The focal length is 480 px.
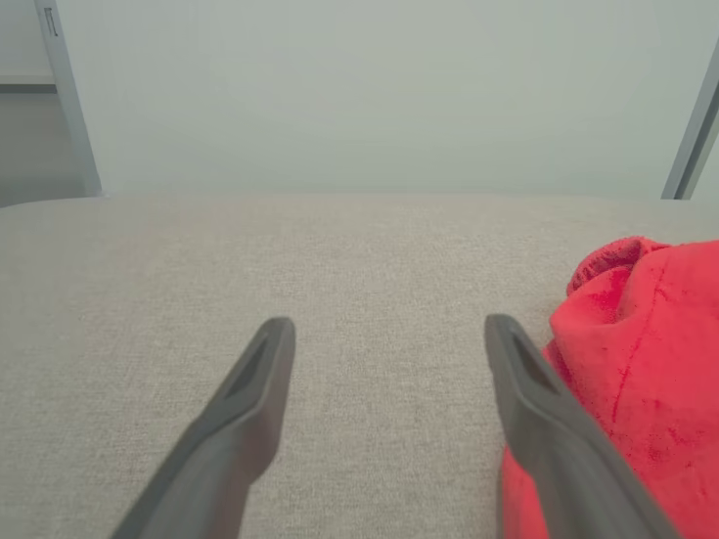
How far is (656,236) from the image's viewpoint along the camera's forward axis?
15.35 inches

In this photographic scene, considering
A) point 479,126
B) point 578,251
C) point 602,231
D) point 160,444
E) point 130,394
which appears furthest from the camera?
point 479,126

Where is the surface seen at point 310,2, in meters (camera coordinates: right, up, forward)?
(-0.063, 0.351, 0.655)

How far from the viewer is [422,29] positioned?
67.3 cm

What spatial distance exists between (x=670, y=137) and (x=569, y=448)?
86.8 cm

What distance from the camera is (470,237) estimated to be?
15.11 inches

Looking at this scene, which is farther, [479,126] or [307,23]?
[479,126]

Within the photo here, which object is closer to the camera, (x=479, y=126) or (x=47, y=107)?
(x=479, y=126)

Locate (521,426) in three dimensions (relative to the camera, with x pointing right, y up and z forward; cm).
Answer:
(2.7, -2.7, 7.8)

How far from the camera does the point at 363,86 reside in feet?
2.32

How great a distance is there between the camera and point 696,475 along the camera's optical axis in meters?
0.14

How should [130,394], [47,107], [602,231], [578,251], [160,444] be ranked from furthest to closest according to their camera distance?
[47,107], [602,231], [578,251], [130,394], [160,444]

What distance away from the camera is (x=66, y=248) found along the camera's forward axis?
362 millimetres

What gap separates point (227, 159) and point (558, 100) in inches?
20.11

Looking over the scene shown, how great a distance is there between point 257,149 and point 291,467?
621 millimetres

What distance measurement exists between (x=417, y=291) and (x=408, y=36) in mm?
499

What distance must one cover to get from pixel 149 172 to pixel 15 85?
2306 millimetres

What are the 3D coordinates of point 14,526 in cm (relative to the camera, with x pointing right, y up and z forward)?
(-13.4, -10.0, 18.6)

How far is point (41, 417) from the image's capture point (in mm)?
228

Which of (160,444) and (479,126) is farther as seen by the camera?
(479,126)

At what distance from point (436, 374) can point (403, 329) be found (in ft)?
0.13

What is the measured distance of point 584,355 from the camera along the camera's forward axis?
188 mm

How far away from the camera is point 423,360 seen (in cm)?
25.6
